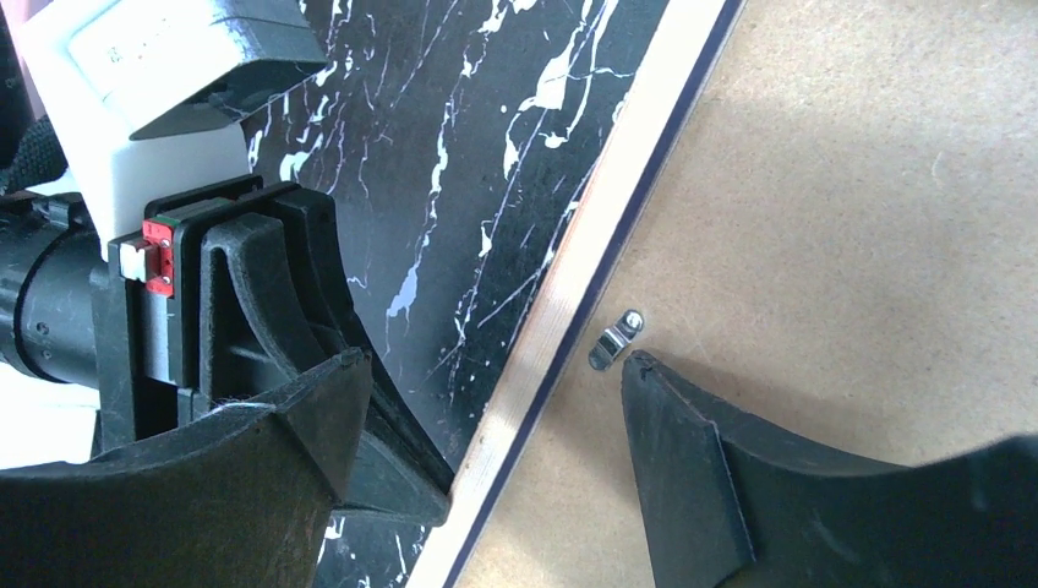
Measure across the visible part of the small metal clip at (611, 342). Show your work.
Real size ≈ 2.2 cm
Opposite edges: (591, 366), (638, 313)
Size in pixels = √((638 - 591)² + (366 - 313)²) = 71 px
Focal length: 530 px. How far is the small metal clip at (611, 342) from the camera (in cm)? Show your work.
Depth = focal length × real size / size in pixels = 530 × 2.2 / 71 = 16.4 cm
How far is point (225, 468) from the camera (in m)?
0.075
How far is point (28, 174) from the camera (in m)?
0.156
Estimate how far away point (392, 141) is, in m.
0.242
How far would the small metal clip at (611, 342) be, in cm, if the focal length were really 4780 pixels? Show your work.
Depth = focal length × real size / size in pixels = 4780 × 2.2 / 71 = 148.1 cm
